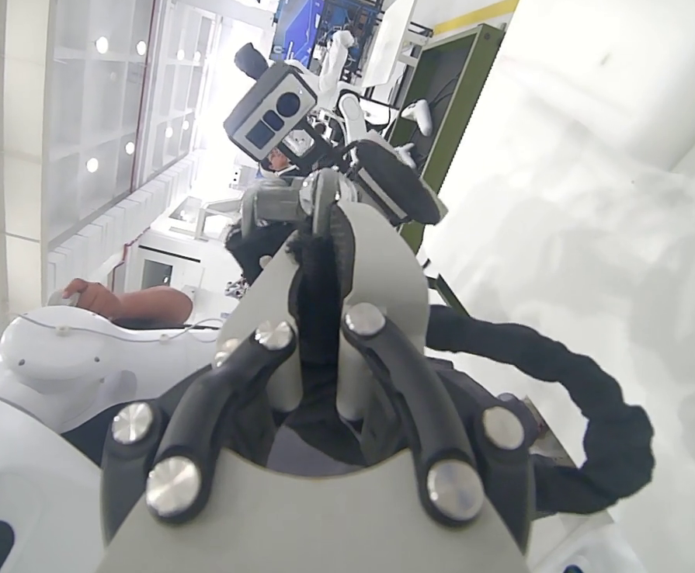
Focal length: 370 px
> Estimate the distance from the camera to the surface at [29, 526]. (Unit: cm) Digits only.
23.8
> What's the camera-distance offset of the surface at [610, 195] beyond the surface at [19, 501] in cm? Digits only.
8.4
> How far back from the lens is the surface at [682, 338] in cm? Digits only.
25.5
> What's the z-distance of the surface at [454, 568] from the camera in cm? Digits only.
5.9
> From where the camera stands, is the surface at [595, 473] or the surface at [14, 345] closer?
surface at [595, 473]
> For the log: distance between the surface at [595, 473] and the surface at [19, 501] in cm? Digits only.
33.9
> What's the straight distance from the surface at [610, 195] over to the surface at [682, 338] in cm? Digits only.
13.4
